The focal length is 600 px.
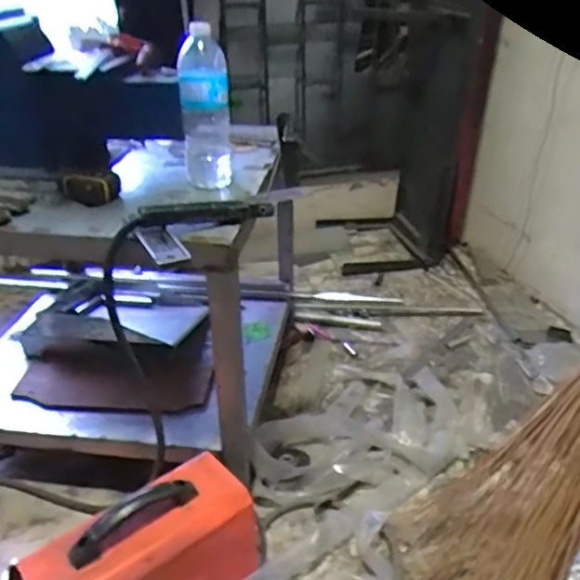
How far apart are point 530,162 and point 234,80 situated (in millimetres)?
933

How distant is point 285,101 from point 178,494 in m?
1.366

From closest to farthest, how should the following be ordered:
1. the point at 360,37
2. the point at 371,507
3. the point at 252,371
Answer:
1. the point at 371,507
2. the point at 252,371
3. the point at 360,37

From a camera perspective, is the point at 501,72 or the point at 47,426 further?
the point at 501,72

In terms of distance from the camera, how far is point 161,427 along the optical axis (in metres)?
1.047

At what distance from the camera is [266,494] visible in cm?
112.6

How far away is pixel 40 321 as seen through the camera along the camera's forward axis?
50.60 inches

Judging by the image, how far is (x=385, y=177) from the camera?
205.9 cm

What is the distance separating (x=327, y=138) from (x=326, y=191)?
0.679 ft

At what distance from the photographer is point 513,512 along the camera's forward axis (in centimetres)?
90.2

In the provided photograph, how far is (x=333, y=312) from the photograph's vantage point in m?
1.630

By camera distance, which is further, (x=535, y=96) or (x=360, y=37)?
(x=360, y=37)

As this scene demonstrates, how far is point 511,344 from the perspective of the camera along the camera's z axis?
1.500 metres

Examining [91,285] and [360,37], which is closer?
[91,285]

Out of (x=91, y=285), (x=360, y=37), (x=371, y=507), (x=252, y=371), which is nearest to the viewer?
(x=371, y=507)

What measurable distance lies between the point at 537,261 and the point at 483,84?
517 millimetres

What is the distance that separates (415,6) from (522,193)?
0.729 m

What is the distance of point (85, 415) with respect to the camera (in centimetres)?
111.1

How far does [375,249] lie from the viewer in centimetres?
192.1

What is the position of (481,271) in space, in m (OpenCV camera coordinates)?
(0.587, -0.055, 1.829)

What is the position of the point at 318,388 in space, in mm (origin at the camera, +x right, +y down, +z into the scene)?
(65, 226, 1382)

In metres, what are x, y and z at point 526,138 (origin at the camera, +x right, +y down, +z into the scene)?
(0.616, -0.396, 1.557)

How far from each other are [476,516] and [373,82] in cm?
145.4
